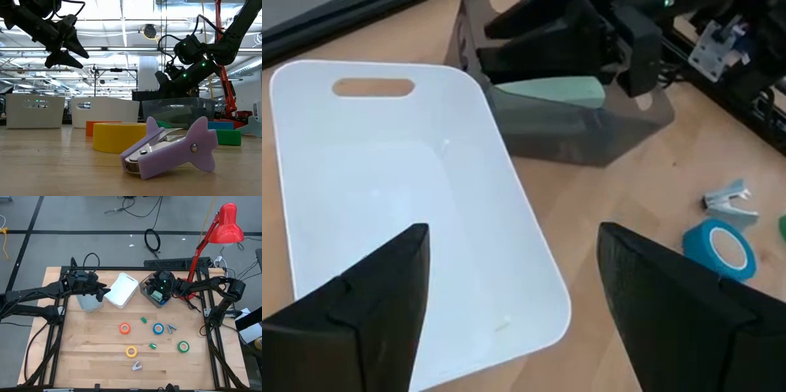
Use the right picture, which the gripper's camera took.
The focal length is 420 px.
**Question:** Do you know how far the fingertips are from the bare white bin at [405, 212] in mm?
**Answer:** Roughly 218mm.

